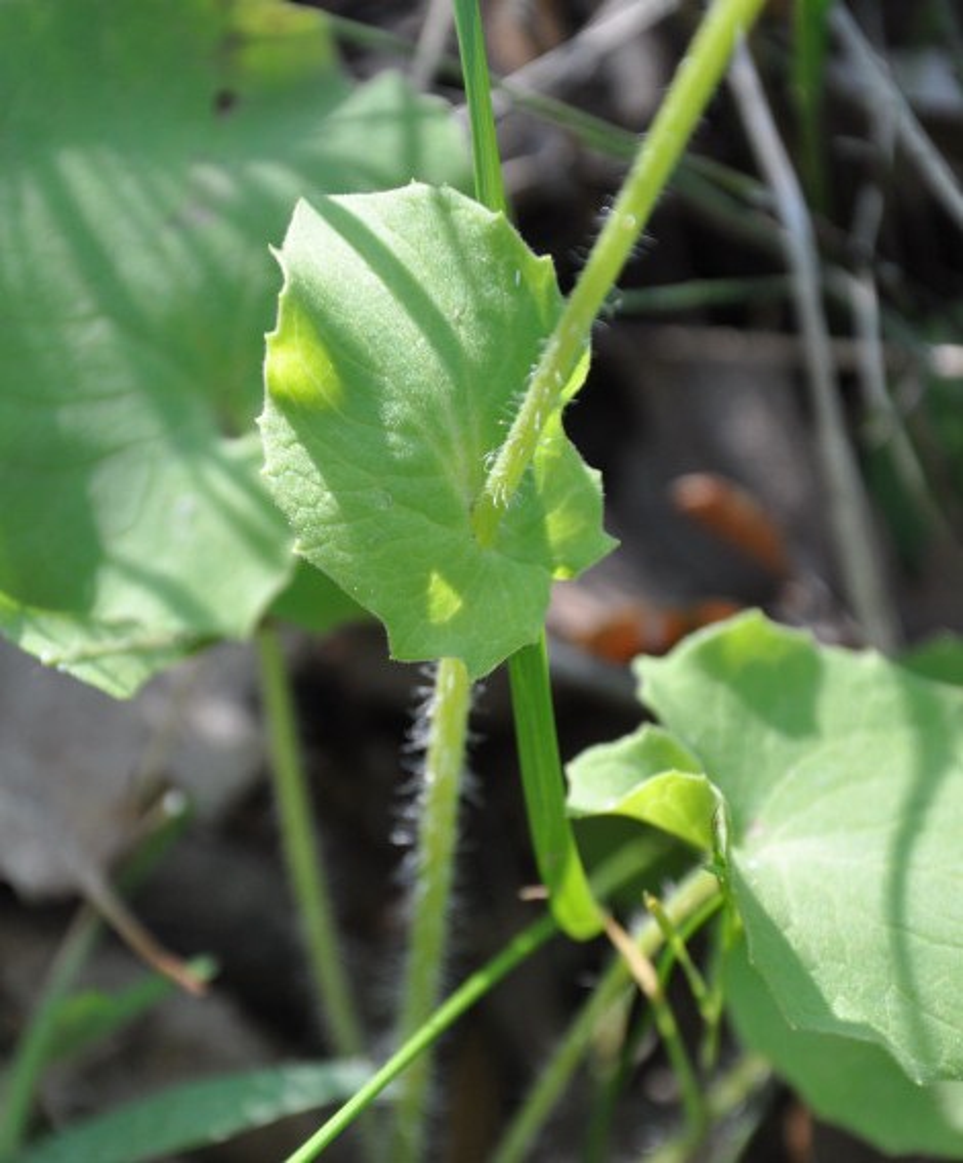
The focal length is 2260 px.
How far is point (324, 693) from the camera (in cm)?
31.5
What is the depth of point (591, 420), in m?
0.352
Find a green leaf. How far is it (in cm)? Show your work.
Pixel: (421, 418)
Edges: (371, 197), (478, 676)
Size in the image = √((478 - 371)² + (676 - 197)²) = 491 px
Actual size ≈ 4.4 cm
Distance = focal length × actual size / size in the image = 2260 × 4.4 / 491 = 20.3 cm
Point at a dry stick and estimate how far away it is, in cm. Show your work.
Pixel: (820, 371)
Edges: (742, 48), (886, 650)
Size in the image = √((886 - 742)² + (650 - 48)²) = 619 px
Actual size ≈ 7.9 cm
Distance = focal length × actual size / size in the image = 2260 × 7.9 / 619 = 28.8 cm
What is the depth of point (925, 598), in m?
0.341
